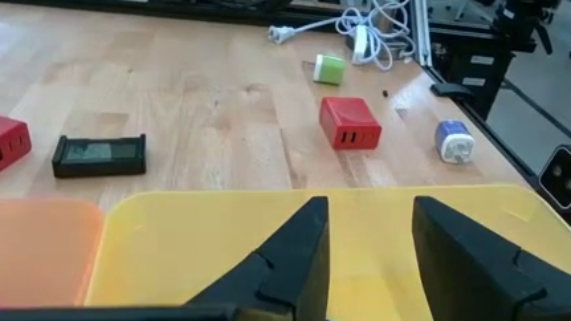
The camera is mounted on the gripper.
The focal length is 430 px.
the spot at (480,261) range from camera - 6.8cm
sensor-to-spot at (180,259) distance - 24.8cm
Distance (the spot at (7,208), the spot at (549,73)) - 361.3cm
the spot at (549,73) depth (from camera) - 307.2cm
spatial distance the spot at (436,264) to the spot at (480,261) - 1.9cm
